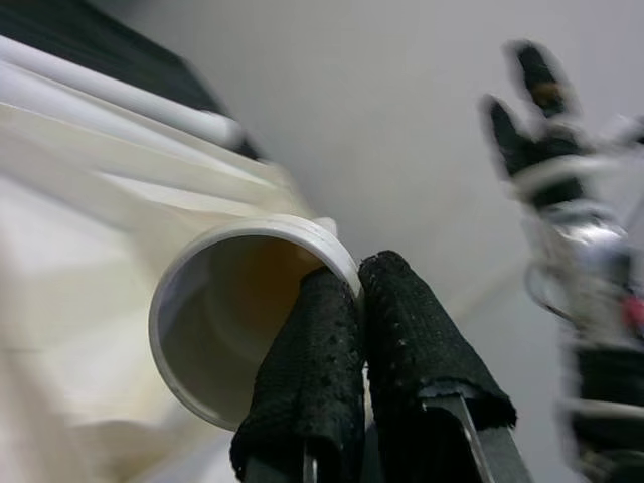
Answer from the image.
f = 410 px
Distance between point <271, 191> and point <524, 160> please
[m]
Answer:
Approximately 0.353 m.
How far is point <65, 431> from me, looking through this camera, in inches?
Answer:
Approximately 6.4 in.
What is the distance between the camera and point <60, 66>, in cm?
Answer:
Approximately 33.4 cm.
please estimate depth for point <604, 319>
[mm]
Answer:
Approximately 278 mm.
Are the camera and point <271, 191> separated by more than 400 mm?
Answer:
Yes.
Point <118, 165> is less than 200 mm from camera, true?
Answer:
No.
